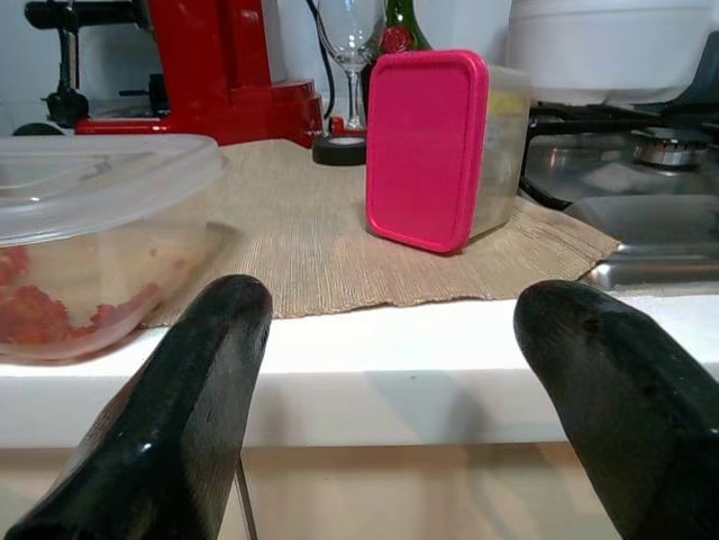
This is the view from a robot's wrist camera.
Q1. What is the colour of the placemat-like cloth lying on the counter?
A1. The cloth is beige.

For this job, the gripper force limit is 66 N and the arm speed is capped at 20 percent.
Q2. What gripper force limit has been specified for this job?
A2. 66 N

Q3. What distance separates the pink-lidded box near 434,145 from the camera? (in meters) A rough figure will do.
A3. 0.22 m

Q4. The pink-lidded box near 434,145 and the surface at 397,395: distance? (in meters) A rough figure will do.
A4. 0.12 m

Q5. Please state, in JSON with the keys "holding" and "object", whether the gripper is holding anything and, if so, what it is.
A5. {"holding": false, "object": null}

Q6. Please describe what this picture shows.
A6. The picture shows an open gripper with two dark fingers facing a white kitchen counter, on which there are plastic food containers on a woven cloth, with a red appliance, a wine glass, a green bottle and a stove behind them.

